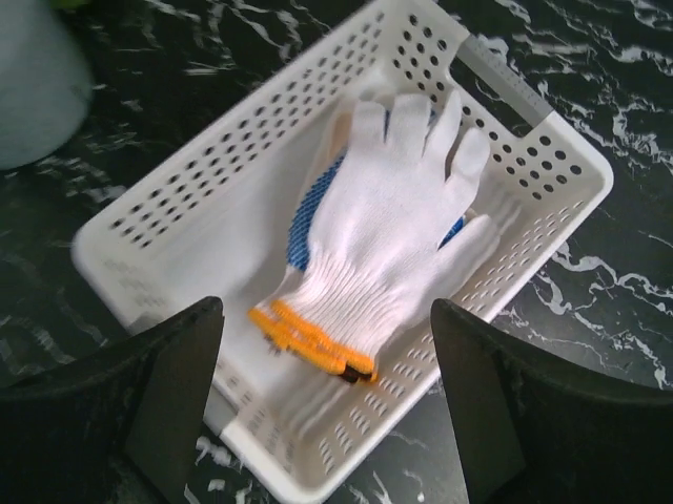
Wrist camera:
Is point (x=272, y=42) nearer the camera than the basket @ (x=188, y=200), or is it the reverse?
the basket @ (x=188, y=200)
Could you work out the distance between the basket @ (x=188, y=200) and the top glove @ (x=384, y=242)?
14.5cm
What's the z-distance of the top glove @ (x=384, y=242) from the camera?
28.5cm
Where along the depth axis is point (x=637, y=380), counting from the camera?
33.2cm
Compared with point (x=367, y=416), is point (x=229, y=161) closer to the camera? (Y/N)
N
